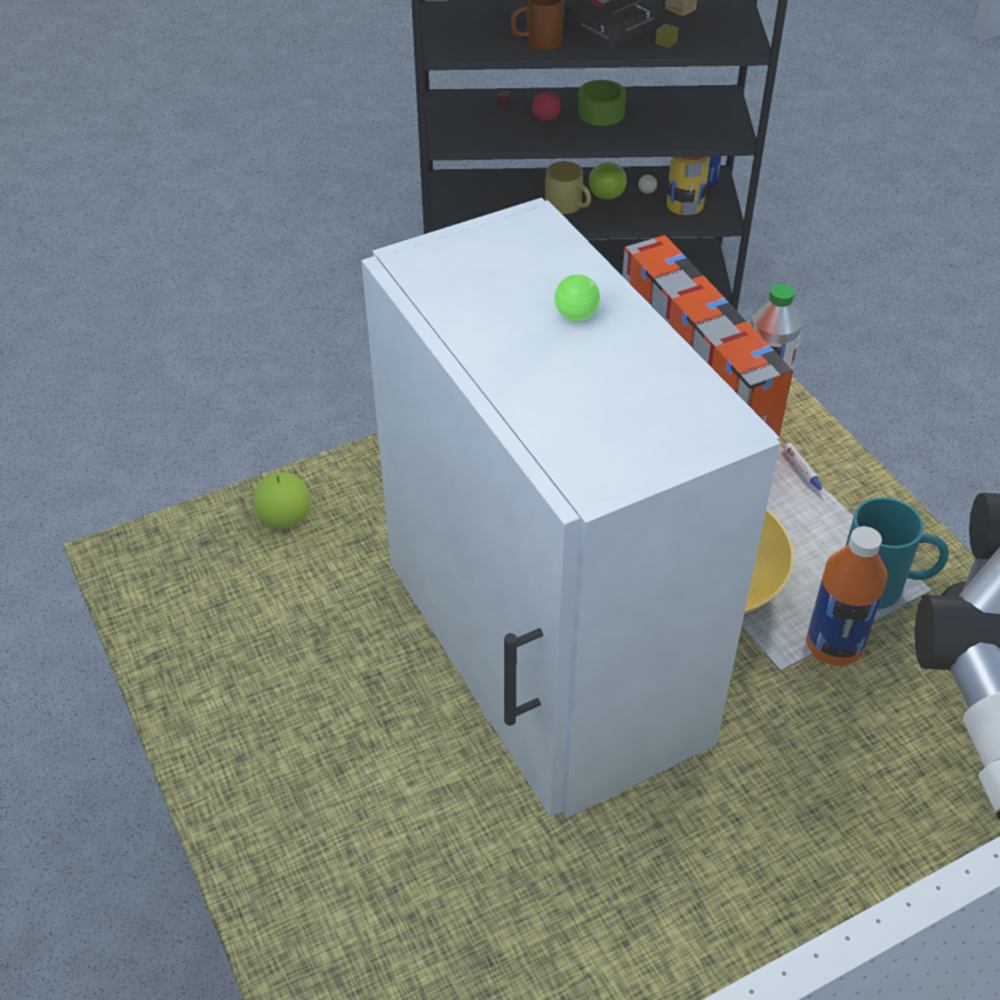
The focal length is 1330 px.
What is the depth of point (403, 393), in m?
1.261
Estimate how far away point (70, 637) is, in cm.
233.5
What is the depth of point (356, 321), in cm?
293.0
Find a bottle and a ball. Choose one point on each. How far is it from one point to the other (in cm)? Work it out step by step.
Bottle: at (847, 600), depth ≈ 137.0 cm
Ball: at (577, 297), depth ≈ 113.9 cm
Offset in the image plane ≈ 40.3 cm
Depth offset = 137.0 - 113.9 = 23.1 cm
Distance = sqrt(offset in the image plane^2 + depth offset^2) = sqrt(40.3^2 + 23.1^2) = 46.5 cm
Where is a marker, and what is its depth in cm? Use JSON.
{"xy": [802, 466], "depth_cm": 164.1}
